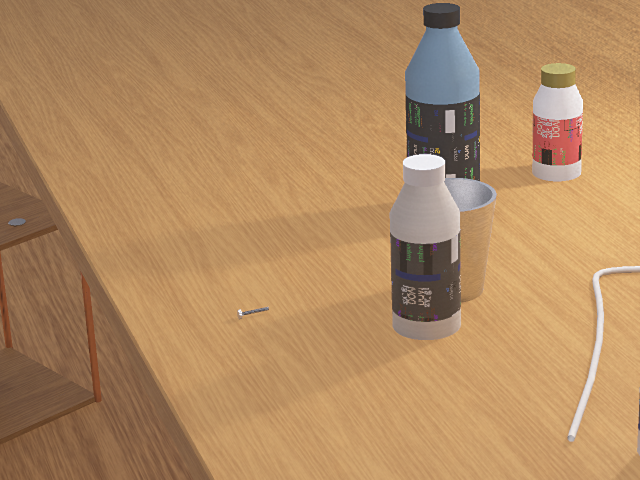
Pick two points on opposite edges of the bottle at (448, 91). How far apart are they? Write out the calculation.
Actual span: about 6.1 cm
Edges: (405, 91), (479, 91)
Span in pixels = 479 - 405 = 74 px
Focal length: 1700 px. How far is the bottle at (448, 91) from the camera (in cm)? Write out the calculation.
Distance from the camera = focal length * actual span / span in pixels = 1700 * 6.1 / 74 = 140.1 cm
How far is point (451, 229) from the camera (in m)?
1.21
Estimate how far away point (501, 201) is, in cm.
146.9
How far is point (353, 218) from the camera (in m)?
1.45
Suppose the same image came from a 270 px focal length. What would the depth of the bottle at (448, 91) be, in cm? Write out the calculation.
Distance from the camera = focal length * actual span / span in pixels = 270 * 6.1 / 74 = 22.3 cm
